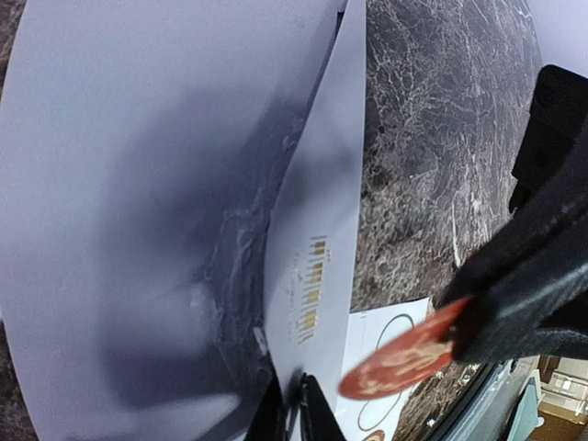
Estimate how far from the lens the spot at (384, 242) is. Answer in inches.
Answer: about 4.9 inches
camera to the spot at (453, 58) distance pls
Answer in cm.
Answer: about 15.3 centimeters
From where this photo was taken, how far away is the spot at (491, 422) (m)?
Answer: about 0.351 meters
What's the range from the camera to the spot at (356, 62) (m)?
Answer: about 0.105 meters
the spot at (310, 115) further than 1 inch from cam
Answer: yes
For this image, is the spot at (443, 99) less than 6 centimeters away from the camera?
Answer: no
